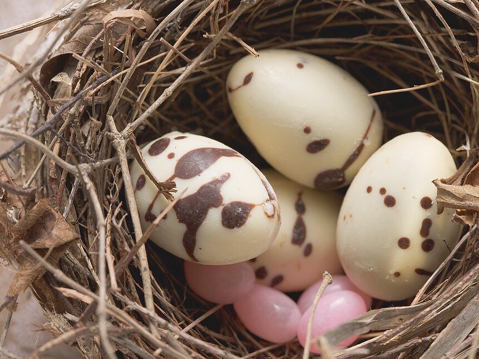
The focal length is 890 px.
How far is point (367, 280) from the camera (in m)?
0.231
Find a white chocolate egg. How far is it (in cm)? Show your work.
Location: (396, 218)
Edges: (377, 298), (417, 132)
Apparent size = √((417 - 377)² + (298 - 132)²) = 171 px
Actual size ≈ 4.3 cm
Distance from the camera = focal length × actual size / apparent size = 890 × 4.3 / 171 = 22.4 cm
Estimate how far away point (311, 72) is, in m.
0.237
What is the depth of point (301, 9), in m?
0.248
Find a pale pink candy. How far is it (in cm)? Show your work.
Location: (331, 288)
Edges: (300, 295), (371, 296)
Apparent size = √((371 - 300)² + (296 - 295)²) = 71 px
Actual size ≈ 1.9 cm
Distance from the camera = focal length × actual size / apparent size = 890 × 1.9 / 71 = 23.8 cm
